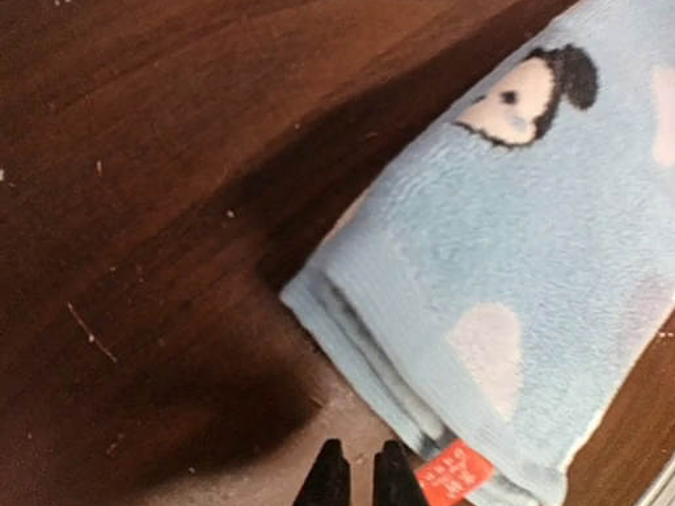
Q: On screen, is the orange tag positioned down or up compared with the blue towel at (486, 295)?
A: down
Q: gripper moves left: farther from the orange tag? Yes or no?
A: yes
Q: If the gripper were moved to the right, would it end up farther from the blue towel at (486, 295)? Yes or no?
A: no
